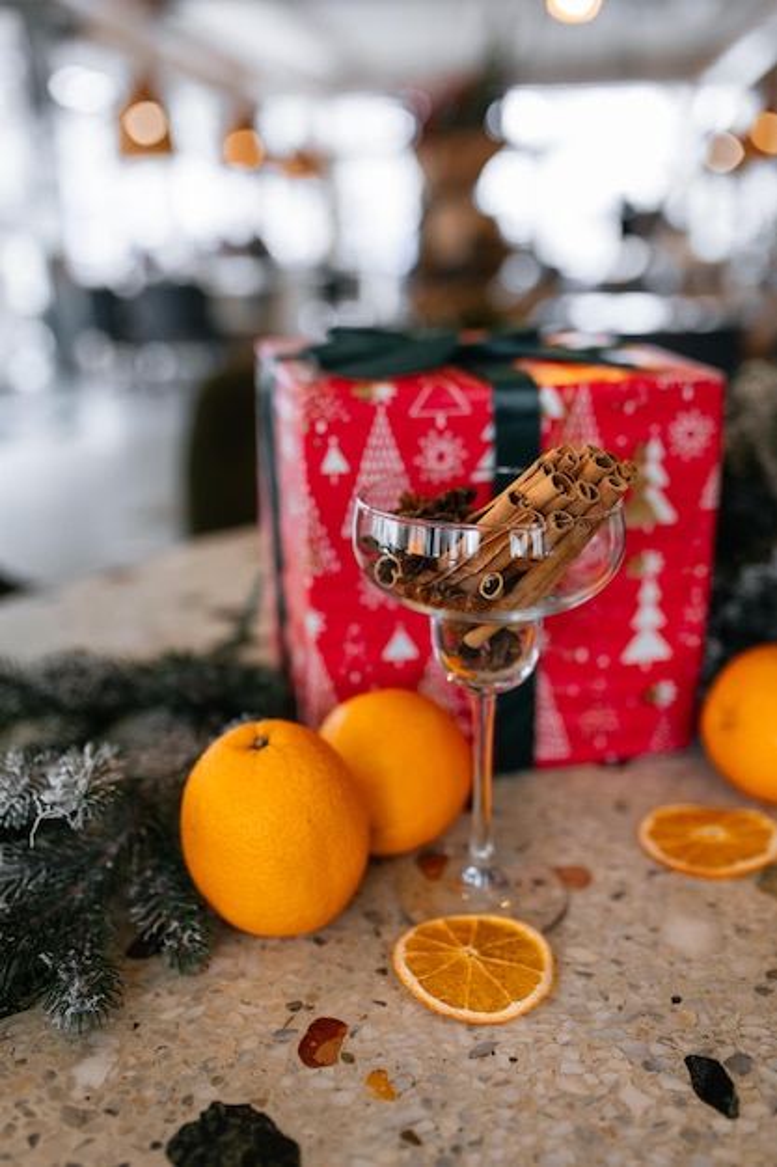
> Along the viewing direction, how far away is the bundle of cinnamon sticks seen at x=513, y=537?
60.7 cm
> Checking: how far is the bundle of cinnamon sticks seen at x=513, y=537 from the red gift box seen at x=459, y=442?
13.0 cm
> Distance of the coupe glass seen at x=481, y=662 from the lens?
67.2 cm
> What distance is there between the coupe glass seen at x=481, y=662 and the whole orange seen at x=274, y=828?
11.6 cm
